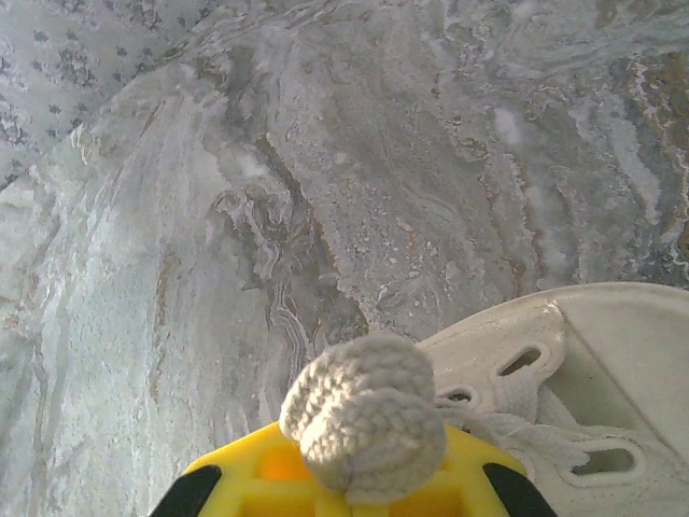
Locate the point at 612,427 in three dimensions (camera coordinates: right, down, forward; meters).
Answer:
(0.079, 0.050, 0.123)

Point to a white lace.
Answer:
(363,415)

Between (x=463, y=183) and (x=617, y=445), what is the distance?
0.545 feet

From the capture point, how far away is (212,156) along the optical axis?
373mm

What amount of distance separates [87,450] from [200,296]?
0.121 m

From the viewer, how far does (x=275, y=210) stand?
307mm

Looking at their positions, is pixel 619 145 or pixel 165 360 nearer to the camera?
pixel 619 145

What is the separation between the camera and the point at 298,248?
0.281 meters

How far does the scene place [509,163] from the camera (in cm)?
24.8

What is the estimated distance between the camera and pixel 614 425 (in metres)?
0.125

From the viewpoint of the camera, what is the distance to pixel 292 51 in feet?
1.324

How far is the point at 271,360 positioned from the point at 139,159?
0.287 meters

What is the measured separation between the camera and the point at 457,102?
287 mm

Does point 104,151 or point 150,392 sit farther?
point 104,151

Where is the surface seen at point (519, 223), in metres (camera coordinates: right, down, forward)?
(0.094, -0.019, 0.227)

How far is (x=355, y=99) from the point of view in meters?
0.332

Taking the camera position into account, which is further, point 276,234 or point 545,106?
point 276,234

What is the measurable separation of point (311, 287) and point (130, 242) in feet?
0.637
